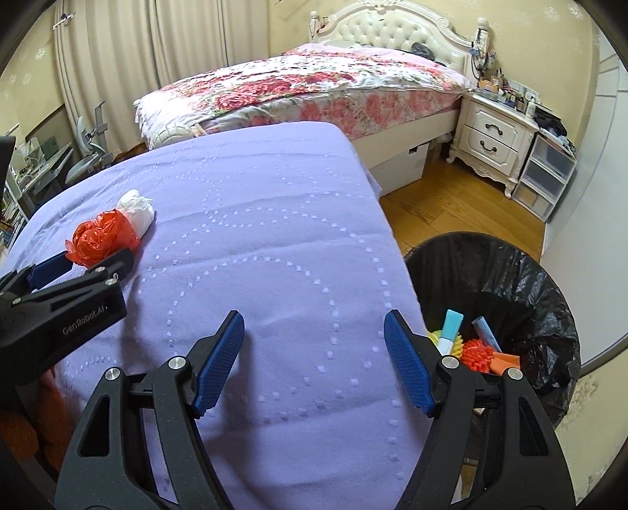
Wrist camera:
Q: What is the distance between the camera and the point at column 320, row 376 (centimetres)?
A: That's 10.5 cm.
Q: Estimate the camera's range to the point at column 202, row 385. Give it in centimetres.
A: Depth: 6.3 cm.
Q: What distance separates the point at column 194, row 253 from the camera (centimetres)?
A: Its depth is about 16.0 cm.
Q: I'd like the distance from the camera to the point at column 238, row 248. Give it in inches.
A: It's about 6.3 in away.
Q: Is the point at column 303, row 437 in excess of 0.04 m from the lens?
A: Yes.
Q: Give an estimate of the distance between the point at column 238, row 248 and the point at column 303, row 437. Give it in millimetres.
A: Somewhere around 124 mm.
